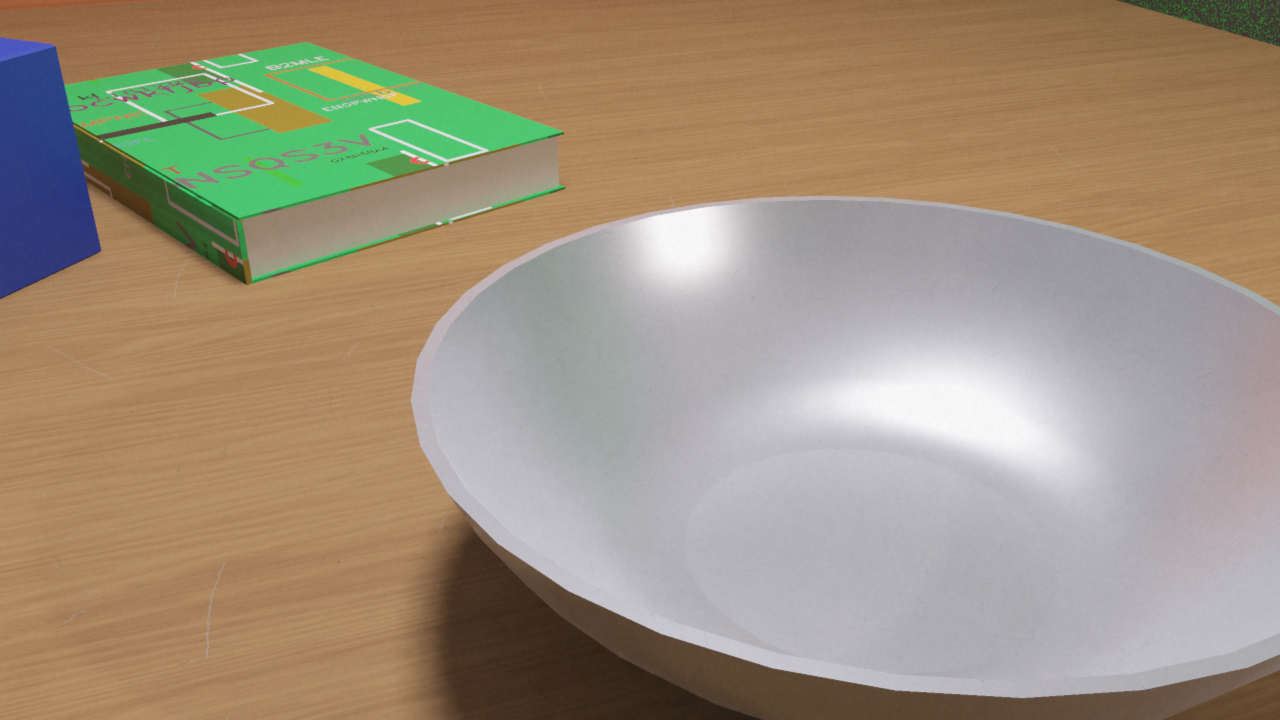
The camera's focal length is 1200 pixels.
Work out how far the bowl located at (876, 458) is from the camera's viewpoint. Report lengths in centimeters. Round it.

In this image, the depth of the bowl located at (876, 458) is roughly 28cm.

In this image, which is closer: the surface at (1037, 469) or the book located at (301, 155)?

Of the book located at (301, 155) and the surface at (1037, 469), the one nearer the lens is the surface at (1037, 469).

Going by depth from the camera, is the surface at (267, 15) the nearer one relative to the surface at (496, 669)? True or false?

False.

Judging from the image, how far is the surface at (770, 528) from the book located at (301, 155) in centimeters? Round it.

The Euclidean distance from the surface at (770, 528) to the book located at (301, 155) measures 25cm.

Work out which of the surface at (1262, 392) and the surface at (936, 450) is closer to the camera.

From the camera's viewpoint, the closer of the surface at (1262, 392) and the surface at (936, 450) is the surface at (1262, 392).

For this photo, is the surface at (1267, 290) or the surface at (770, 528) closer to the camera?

The nearer to the camera, of the surface at (1267, 290) and the surface at (770, 528), is the surface at (770, 528).

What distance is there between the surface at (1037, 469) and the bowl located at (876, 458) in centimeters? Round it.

Between the surface at (1037, 469) and the bowl located at (876, 458), the distance is 4cm.

